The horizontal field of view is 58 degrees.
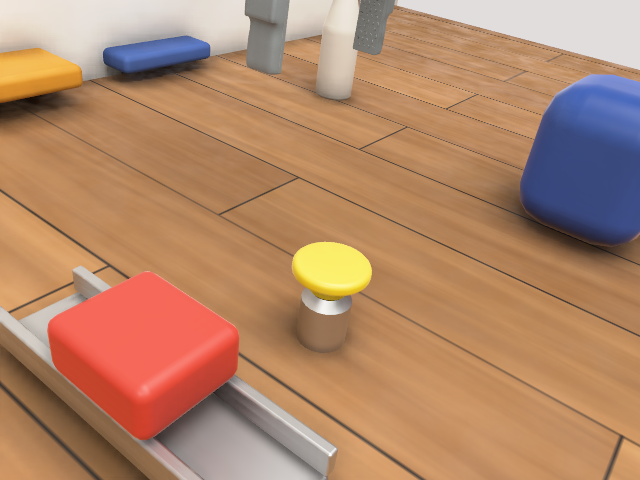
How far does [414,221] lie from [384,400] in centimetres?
24.4

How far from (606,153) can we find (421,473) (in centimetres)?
34.3

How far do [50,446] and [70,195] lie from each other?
0.285m

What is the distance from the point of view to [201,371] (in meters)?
0.294

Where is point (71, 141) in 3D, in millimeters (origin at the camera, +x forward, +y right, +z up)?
(638, -273, 108)

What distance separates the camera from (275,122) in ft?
2.486

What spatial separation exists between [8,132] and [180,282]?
33.2cm

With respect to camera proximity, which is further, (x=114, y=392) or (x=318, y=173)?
(x=318, y=173)

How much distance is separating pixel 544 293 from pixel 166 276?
1.051ft

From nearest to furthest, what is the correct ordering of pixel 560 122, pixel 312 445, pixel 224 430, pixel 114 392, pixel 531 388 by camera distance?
pixel 114 392, pixel 312 445, pixel 224 430, pixel 531 388, pixel 560 122

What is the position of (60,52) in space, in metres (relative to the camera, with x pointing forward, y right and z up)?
(0.754, -0.337, 0.243)

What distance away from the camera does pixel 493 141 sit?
798 mm

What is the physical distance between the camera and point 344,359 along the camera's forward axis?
40.6 centimetres

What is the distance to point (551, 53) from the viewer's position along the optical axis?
4.281 ft

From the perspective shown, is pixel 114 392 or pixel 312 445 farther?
pixel 312 445

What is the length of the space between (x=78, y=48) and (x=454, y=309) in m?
0.610

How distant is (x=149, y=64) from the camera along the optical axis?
32.00 inches

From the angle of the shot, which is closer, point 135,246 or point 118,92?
point 135,246

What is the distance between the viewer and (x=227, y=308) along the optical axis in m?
0.436

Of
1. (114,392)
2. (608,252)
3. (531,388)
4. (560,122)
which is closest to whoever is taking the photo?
(114,392)

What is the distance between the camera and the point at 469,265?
0.528m

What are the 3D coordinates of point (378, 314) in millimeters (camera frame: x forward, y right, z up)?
(453, 46, -58)

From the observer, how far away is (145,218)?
526 mm
